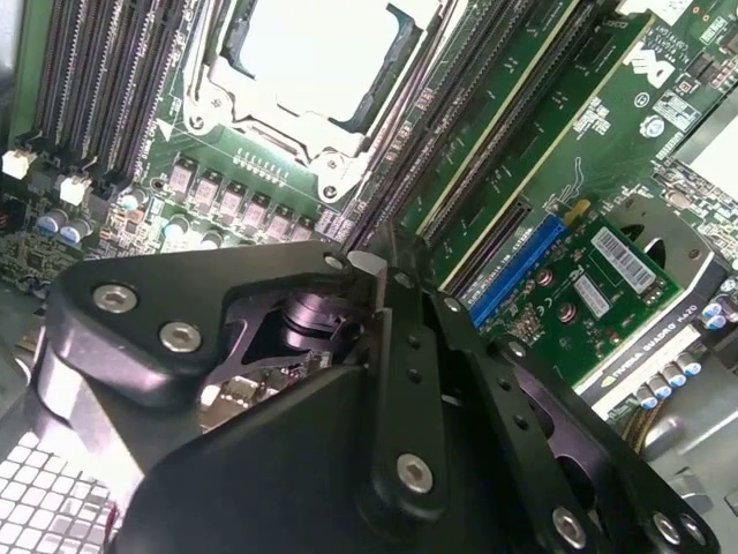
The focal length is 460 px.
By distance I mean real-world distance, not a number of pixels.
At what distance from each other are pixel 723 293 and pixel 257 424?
0.230 meters

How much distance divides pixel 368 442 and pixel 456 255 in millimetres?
119

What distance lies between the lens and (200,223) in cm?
19.2

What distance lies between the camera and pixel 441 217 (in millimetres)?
188

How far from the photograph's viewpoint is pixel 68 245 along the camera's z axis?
199 millimetres

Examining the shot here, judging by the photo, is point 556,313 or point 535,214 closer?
point 556,313

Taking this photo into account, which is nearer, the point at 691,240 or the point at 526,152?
the point at 691,240

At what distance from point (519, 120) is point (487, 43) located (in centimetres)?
2.9

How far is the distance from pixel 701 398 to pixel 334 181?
0.210 m

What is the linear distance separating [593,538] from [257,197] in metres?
0.157

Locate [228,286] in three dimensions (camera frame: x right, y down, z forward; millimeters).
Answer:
(-27, 3, 89)

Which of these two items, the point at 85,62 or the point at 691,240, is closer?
the point at 691,240

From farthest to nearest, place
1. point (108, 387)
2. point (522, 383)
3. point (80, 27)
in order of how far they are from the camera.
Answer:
point (80, 27)
point (522, 383)
point (108, 387)

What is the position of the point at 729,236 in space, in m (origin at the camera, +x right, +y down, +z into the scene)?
(0.155, -0.016, 0.193)

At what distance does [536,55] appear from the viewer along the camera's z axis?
140 millimetres

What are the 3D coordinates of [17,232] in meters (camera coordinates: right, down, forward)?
(-0.152, -0.018, 0.197)

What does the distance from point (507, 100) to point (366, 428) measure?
4.74 inches

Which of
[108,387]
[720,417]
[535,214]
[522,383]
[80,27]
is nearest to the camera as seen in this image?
[108,387]

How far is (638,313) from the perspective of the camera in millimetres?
132

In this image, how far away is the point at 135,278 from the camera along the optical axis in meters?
0.079

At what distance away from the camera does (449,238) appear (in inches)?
7.32

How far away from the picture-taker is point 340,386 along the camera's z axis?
0.085m

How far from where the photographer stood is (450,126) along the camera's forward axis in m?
0.169
